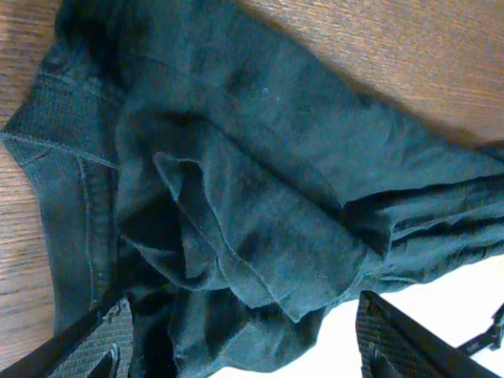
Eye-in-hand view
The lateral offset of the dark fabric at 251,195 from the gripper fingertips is 0.003 m to the right.
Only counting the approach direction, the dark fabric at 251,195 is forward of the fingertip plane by 0.046 m.
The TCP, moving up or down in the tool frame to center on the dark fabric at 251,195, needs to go 0.013 m up.
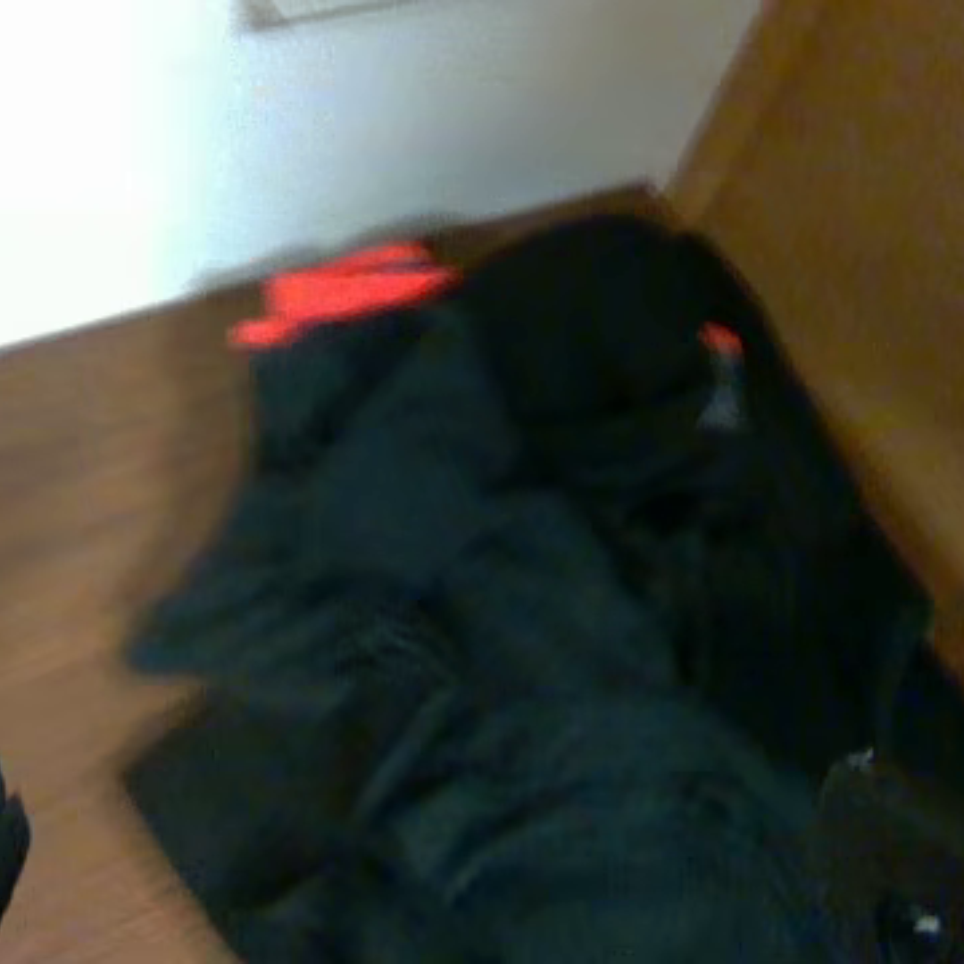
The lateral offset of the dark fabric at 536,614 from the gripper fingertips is 0.040 m to the right.
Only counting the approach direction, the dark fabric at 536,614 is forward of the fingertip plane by 0.171 m.
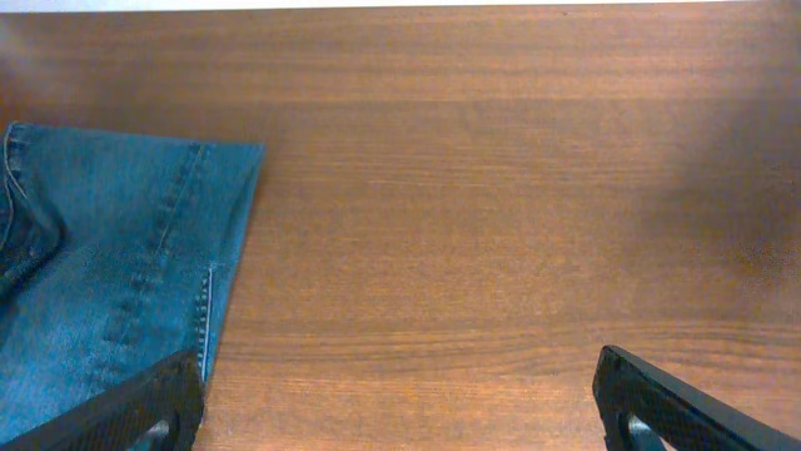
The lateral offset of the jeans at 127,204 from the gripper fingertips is 0.231 m to the left.
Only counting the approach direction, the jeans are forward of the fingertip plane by 0.242 m.
